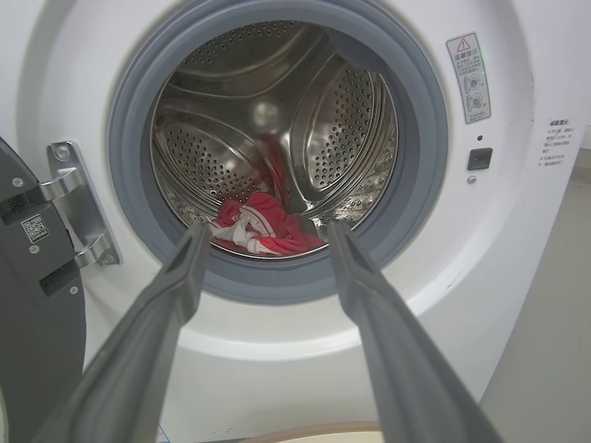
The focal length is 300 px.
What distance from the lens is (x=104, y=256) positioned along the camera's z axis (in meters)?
0.333

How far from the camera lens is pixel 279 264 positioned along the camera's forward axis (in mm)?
453

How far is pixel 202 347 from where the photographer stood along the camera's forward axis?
40.3cm

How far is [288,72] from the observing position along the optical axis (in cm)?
60.9

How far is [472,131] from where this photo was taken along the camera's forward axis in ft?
1.028

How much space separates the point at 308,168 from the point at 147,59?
1.644 feet

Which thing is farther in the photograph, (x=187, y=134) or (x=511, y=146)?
(x=187, y=134)

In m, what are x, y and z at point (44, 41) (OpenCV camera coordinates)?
(-0.205, -0.148, 0.224)

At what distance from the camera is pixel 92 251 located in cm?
30.1

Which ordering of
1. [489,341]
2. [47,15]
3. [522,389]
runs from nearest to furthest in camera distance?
[47,15] < [489,341] < [522,389]

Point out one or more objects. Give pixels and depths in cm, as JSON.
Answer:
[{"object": "clothes", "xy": [263, 225], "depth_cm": 70.0}]

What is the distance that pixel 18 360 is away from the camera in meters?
0.238

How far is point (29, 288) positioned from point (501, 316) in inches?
21.47

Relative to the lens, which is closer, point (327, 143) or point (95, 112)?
point (95, 112)

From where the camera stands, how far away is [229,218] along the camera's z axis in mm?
703

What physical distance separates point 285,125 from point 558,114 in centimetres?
47.4

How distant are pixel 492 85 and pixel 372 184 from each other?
38.5 cm

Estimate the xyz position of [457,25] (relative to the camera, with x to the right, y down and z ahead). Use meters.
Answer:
(0.139, -0.170, 0.262)
